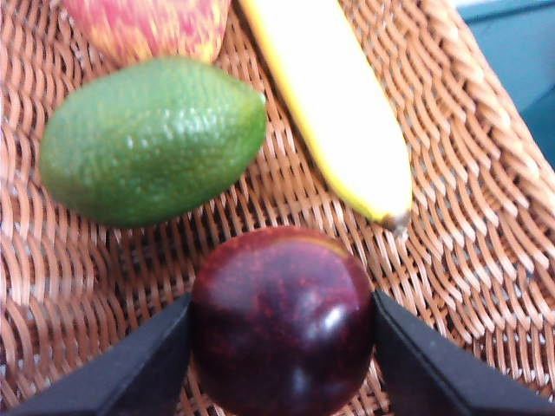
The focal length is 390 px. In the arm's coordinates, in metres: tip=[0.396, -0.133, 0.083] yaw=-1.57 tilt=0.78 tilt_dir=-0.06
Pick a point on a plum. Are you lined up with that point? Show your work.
Plum: at (282, 320)
Going straight down, the gripper lands at: (287, 303)
Error right in the picture ~ -0.003 m
Error up in the picture ~ -0.009 m
Picture right, in the arm's axes = (cos(yaw), sin(yaw)) = (cos(-1.57), sin(-1.57)) = (0.001, -1.000)
Picture up, in the arm's axes = (-sin(yaw), cos(yaw)) = (1.000, 0.001)
Move = error right * picture right + error up * picture up = -0.003 * (0.001, -1.000) + (-0.009) * (1.000, 0.001) = (-0.009, 0.003) m
Target = tip + move = (0.396, -0.133) + (-0.009, 0.003) = (0.387, -0.130) m
Length of the move = sqrt((-0.009)**2 + 0.003**2) = 0.009 m
Lined up (within 0.02 m)? 0.009 < 0.02, so yes
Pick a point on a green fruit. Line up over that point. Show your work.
Green fruit: at (152, 139)
Going straight down, the gripper lands at: (287, 303)
Error right in the picture ~ -0.046 m
Error up in the picture ~ 0.053 m
Picture right, in the arm's axes = (cos(yaw), sin(yaw)) = (cos(-1.57), sin(-1.57)) = (0.001, -1.000)
Picture up, in the arm's axes = (-sin(yaw), cos(yaw)) = (1.000, 0.001)
Move = error right * picture right + error up * picture up = -0.046 * (0.001, -1.000) + 0.053 * (1.000, 0.001) = (0.053, 0.046) m
Target = tip + move = (0.396, -0.133) + (0.053, 0.046) = (0.449, -0.087) m
Length of the move = sqrt(0.053**2 + 0.046**2) = 0.070 m
Lined up to begin with (within 0.02 m)? 0.070 >= 0.02, so no
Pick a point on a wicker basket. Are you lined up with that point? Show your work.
Wicker basket: at (486, 216)
Going straight down, the gripper lands at: (287, 303)
Error right in the picture ~ 0.077 m
Error up in the picture ~ 0.035 m
Picture right, in the arm's axes = (cos(yaw), sin(yaw)) = (cos(-1.57), sin(-1.57)) = (0.001, -1.000)
Picture up, in the arm's axes = (-sin(yaw), cos(yaw)) = (1.000, 0.001)
Move = error right * picture right + error up * picture up = 0.077 * (0.001, -1.000) + 0.035 * (1.000, 0.001) = (0.035, -0.077) m
Target = tip + move = (0.396, -0.133) + (0.035, -0.077) = (0.431, -0.210) m
Length of the move = sqrt(0.035**2 + (-0.077)**2) = 0.085 m
Lined up (within 0.02 m)? 0.085 >= 0.02, so no
